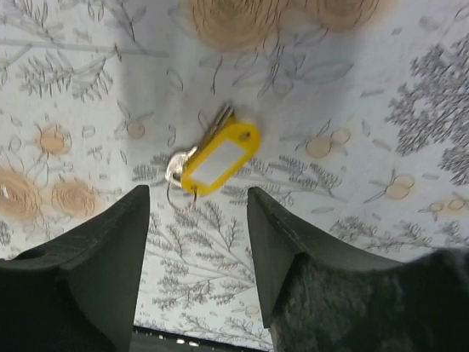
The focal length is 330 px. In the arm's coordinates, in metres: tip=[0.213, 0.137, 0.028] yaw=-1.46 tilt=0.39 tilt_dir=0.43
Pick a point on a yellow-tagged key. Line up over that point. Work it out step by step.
Yellow-tagged key: at (231, 142)
Spot straight below the gripper: (203, 167)
Gap right in the picture ≈ 0.014 m
Gap up in the picture ≈ 0.015 m
Picture right, in the arm's axes = (cos(yaw), sin(yaw)) = (cos(-1.46), sin(-1.46)) = (0.111, -0.994)
Picture up, in the arm's axes = (-sin(yaw), cos(yaw)) = (0.994, 0.111)
Move = gap right × picture right + gap up × picture up = 0.014 × (0.111, -0.994) + 0.015 × (0.994, 0.111) = (0.016, -0.012) m
New position = tip + move = (0.213, 0.137) + (0.016, -0.012) = (0.229, 0.125) m
Length of the move = √(0.016² + (-0.012)²) = 0.02000 m
Lined up already (within 0.02 m)? 0.02000 ≥ 0.02, so no
